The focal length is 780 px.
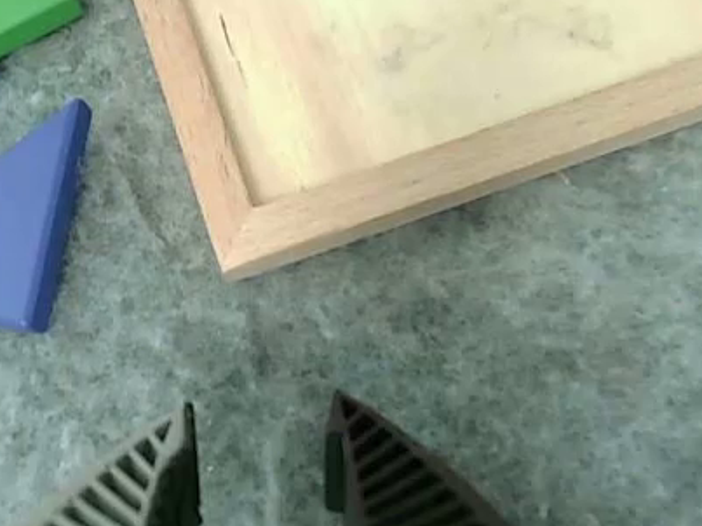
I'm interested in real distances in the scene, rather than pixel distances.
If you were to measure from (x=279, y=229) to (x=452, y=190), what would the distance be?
3.1cm

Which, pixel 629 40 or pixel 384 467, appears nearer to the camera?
pixel 384 467

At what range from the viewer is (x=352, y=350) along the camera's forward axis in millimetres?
143

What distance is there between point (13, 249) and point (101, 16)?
0.171ft

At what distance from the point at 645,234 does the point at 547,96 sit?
0.030 m

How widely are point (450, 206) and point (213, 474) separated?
0.065 metres

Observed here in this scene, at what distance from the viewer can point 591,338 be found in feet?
0.462

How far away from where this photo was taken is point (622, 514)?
13.4 centimetres

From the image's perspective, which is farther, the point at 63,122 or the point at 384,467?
the point at 63,122

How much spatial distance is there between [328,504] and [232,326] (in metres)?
0.039

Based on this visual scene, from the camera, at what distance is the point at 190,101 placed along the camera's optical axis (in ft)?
0.485

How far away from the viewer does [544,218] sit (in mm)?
146

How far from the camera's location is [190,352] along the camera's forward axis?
144mm

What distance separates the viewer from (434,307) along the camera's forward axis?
0.144 meters

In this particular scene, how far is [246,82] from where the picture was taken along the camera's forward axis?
0.153 metres

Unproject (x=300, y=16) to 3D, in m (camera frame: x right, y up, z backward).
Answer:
(-0.010, 0.048, -0.155)

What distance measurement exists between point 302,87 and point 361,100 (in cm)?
1.2

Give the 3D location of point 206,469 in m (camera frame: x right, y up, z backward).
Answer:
(-0.026, -0.037, -0.139)

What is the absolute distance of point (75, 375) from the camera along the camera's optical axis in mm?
144

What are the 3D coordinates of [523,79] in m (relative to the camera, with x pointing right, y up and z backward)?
(0.031, 0.033, -0.150)
